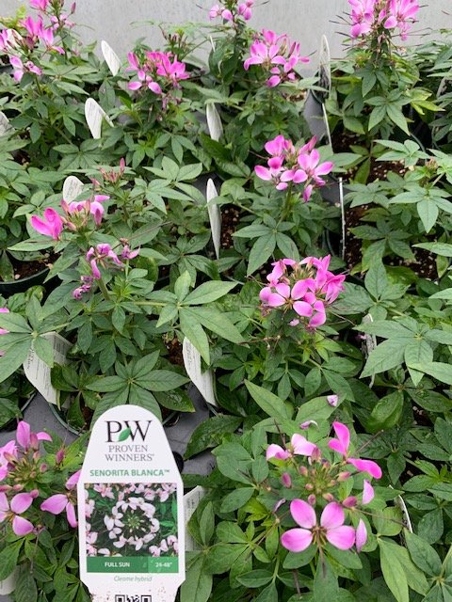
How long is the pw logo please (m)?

0.024 m.

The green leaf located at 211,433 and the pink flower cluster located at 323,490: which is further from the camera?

The green leaf.

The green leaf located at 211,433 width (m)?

0.021 m.

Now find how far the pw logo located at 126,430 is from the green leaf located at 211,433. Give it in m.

0.173 m.

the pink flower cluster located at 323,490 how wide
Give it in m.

0.070 m.

